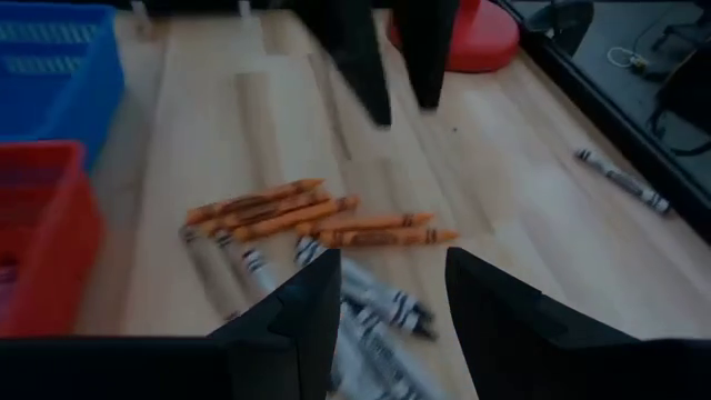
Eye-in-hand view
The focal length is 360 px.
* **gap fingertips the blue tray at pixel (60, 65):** 33.7 centimeters
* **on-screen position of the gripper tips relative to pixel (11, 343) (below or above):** above
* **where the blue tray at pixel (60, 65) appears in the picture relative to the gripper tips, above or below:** above
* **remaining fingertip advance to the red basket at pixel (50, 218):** 4.8 centimeters
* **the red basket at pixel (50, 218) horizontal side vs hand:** left
